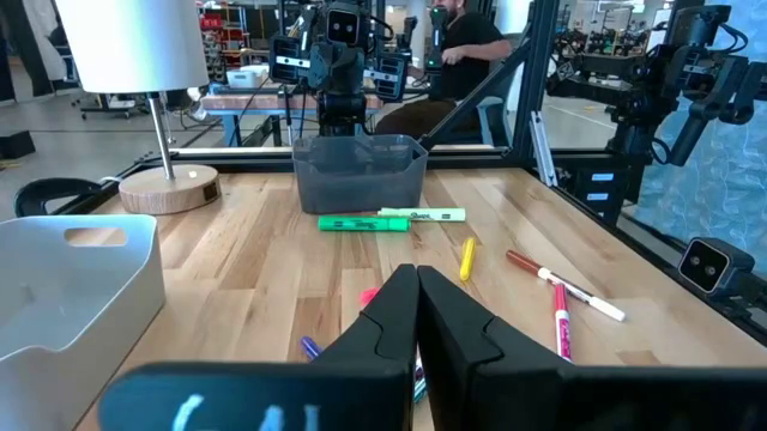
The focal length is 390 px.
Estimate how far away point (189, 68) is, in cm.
51.4
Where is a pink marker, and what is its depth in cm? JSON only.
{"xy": [560, 315], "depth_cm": 34.7}
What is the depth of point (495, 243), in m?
0.49
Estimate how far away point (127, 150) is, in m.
3.55
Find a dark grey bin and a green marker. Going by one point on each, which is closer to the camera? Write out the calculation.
Dark grey bin: at (361, 157), depth ≈ 67.5 cm
Green marker: at (331, 222), depth ≈ 51.7 cm
Comparison: 51.7 < 67.5
Closer: green marker
